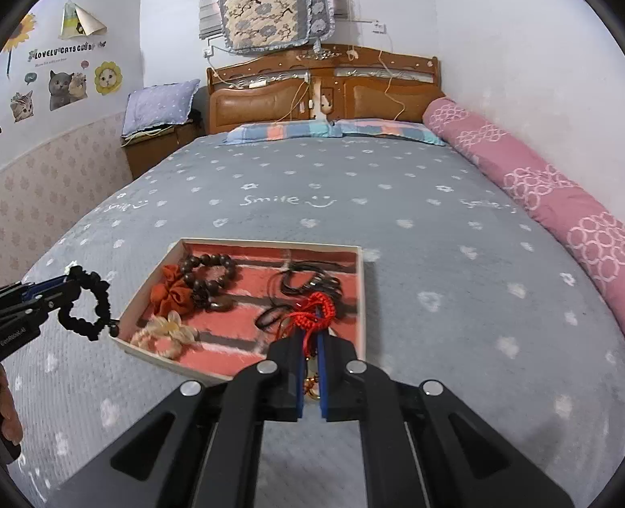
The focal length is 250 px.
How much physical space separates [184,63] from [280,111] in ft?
3.49

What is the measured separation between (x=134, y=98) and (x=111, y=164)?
613 millimetres

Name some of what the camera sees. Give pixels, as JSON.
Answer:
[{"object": "red cord bracelet", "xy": [319, 307]}]

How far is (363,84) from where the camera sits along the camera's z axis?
1434 mm

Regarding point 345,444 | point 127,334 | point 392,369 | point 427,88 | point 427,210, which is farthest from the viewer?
point 427,88

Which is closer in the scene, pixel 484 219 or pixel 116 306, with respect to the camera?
pixel 116 306

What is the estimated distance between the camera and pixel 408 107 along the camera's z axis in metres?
1.42

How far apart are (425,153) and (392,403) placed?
1206 mm

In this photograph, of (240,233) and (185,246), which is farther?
(240,233)

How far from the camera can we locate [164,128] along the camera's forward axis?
55.65 inches

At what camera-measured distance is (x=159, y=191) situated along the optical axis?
75.5 centimetres

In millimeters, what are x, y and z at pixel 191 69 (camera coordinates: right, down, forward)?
(-1014, -1547, 1468)

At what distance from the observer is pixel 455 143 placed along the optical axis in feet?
3.49

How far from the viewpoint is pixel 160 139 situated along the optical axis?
1.45m

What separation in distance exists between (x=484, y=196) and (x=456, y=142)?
627 millimetres

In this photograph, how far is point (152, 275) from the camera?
1.140 ft

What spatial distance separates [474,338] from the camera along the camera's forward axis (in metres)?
0.27

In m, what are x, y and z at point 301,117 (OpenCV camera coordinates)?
(-0.075, -0.956, 1.554)
